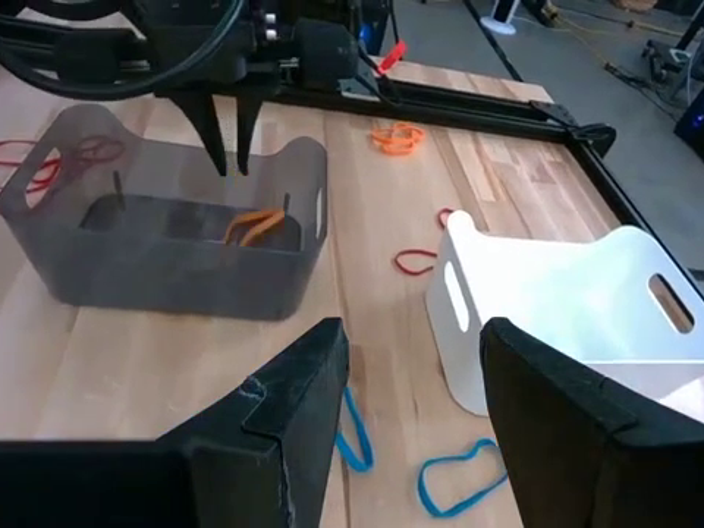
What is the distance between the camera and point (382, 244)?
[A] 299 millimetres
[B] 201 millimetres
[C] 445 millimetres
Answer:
C
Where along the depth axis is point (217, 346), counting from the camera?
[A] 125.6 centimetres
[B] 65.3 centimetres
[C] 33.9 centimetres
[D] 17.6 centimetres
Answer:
C
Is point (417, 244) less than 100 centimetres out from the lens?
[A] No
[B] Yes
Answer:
B
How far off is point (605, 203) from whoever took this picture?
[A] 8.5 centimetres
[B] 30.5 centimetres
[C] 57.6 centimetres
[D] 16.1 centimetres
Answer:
C
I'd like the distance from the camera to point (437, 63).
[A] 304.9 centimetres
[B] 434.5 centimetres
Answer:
A
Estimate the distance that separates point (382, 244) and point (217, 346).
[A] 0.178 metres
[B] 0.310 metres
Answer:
A
